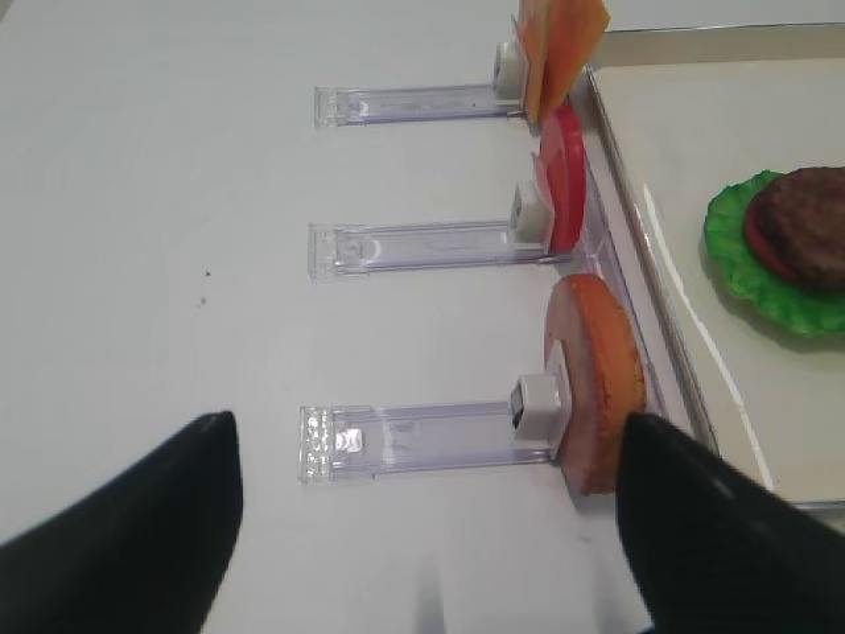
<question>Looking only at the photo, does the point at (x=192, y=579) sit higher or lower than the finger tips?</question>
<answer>Lower.</answer>
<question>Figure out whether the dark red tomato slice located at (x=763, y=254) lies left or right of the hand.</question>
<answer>Right.</answer>
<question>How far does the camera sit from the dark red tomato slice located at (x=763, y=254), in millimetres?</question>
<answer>Roughly 359 mm.</answer>
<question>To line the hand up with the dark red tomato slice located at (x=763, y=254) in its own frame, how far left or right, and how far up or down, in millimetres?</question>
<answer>Right: 189 mm, down: 44 mm.</answer>
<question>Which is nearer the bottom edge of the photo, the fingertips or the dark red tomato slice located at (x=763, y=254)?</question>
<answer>The fingertips.</answer>
